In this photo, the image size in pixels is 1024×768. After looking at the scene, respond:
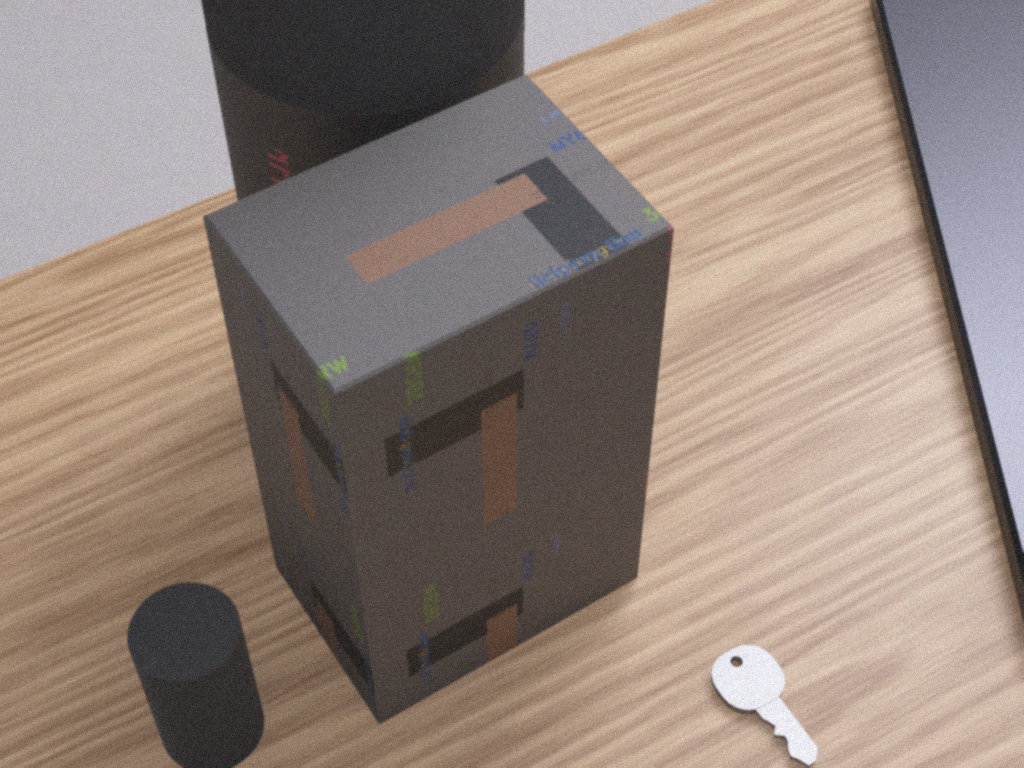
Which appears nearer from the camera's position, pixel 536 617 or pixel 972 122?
pixel 536 617

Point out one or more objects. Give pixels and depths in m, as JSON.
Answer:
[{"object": "key", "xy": [761, 697], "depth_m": 0.510}]

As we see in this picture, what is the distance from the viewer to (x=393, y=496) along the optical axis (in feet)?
1.395

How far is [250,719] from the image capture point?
49.2cm

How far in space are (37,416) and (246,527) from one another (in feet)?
0.287

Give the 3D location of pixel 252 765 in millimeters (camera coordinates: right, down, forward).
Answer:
(-76, 111, 501)

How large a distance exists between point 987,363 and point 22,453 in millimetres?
325

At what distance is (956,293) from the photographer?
1.959 feet

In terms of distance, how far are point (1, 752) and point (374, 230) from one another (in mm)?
208

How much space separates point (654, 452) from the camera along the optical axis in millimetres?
570

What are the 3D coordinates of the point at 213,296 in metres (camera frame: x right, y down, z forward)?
(-0.107, -0.031, 0.613)

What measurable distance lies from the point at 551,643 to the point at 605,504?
0.190ft

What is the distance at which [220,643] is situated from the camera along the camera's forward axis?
18.21 inches

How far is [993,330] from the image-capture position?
587mm

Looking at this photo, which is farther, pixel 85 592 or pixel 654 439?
pixel 654 439

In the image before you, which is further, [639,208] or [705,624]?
[705,624]

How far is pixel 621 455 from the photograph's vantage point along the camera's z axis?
1.567 ft

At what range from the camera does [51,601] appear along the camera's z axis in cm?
53.5
